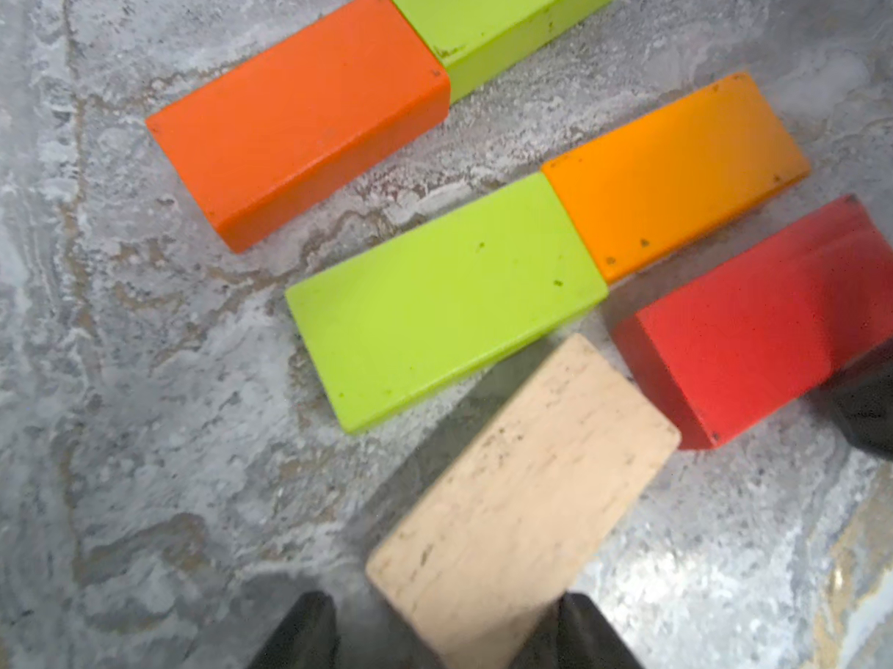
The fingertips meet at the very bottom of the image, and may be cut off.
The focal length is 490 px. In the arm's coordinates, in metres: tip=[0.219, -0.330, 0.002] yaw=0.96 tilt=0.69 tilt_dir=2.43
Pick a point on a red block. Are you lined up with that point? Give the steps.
Red block: pixel (768, 318)
Where the gripper would land if lowered vertically: (448, 622)
Offset right in the image ≈ 0.058 m
Offset up in the image ≈ 0.052 m
Image right, in the arm's axes = (cos(yaw), sin(yaw)) = (cos(0.96), sin(0.96)) = (0.574, 0.819)
Image up, in the arm's axes = (-sin(yaw), cos(yaw)) = (-0.819, 0.574)
Move = offset right × image right + offset up × image up = 0.058 × (0.574, 0.819) + 0.052 × (-0.819, 0.574) = (-0.009, 0.077) m
New position = tip + move = (0.219, -0.330) + (-0.009, 0.077) = (0.210, -0.253) m
Length of the move = √((-0.009)² + 0.077²) = 0.078 m
Lined up (within 0.02 m)? 0.078 ≥ 0.02, so no
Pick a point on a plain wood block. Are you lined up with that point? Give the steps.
Plain wood block: pixel (522, 509)
Where the gripper would land if lowered vertically: (448, 622)
Offset right in the image ≈ 0.011 m
Offset up in the image ≈ 0.020 m
Image right, in the arm's axes = (cos(yaw), sin(yaw)) = (cos(0.96), sin(0.96)) = (0.574, 0.819)
Image up, in the arm's axes = (-sin(yaw), cos(yaw)) = (-0.819, 0.574)
Move = offset right × image right + offset up × image up = 0.011 × (0.574, 0.819) + 0.020 × (-0.819, 0.574) = (-0.010, 0.020) m
New position = tip + move = (0.219, -0.330) + (-0.010, 0.020) = (0.209, -0.310) m
Length of the move = √((-0.010)² + 0.020²) = 0.022 m
Lined up (within 0.02 m)? 0.022 ≥ 0.02, so no
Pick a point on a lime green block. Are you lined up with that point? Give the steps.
Lime green block: pixel (441, 293)
Where the gripper would land if lowered vertically: (448, 622)
Offset right in the image ≈ -0.002 m
Offset up in the image ≈ 0.056 m
Image right, in the arm's axes = (cos(yaw), sin(yaw)) = (cos(0.96), sin(0.96)) = (0.574, 0.819)
Image up, in the arm's axes = (-sin(yaw), cos(yaw)) = (-0.819, 0.574)
Move = offset right × image right + offset up × image up = -0.002 × (0.574, 0.819) + 0.056 × (-0.819, 0.574) = (-0.047, 0.031) m
New position = tip + move = (0.219, -0.330) + (-0.047, 0.031) = (0.172, -0.299) m
Length of the move = √((-0.047)² + 0.031²) = 0.056 m
Lined up (within 0.02 m)? 0.056 ≥ 0.02, so no
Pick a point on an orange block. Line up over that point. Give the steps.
Orange block: pixel (302, 117)
Where the gripper would land if lowered vertically: (448, 622)
Offset right in the image ≈ -0.029 m
Offset up in the image ≈ 0.089 m
Image right, in the arm's axes = (cos(yaw), sin(yaw)) = (cos(0.96), sin(0.96)) = (0.574, 0.819)
Image up, in the arm's axes = (-sin(yaw), cos(yaw)) = (-0.819, 0.574)
Move = offset right × image right + offset up × image up = -0.029 × (0.574, 0.819) + 0.089 × (-0.819, 0.574) = (-0.090, 0.027) m
New position = tip + move = (0.219, -0.330) + (-0.090, 0.027) = (0.129, -0.303) m
Length of the move = √((-0.090)² + 0.027²) = 0.094 m
Lined up already (within 0.02 m)? 0.094 ≥ 0.02, so no
